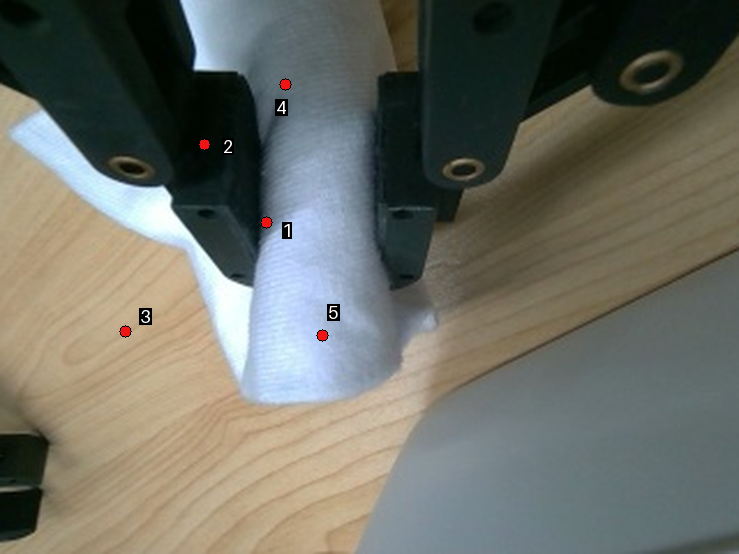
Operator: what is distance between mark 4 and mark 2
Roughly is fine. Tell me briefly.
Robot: About 2 centimetres, straight-line.
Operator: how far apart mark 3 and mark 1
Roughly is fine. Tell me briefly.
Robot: Around 23 centimetres.
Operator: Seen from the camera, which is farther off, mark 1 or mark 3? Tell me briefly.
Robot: Mark 3 is the more distant one.
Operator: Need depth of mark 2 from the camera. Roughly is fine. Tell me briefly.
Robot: It's roughly 8 centimetres from the lens.
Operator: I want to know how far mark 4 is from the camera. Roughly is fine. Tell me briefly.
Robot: Depth: 9 centimetres.
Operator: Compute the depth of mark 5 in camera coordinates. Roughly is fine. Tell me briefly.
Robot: Looks like 9 centimetres.
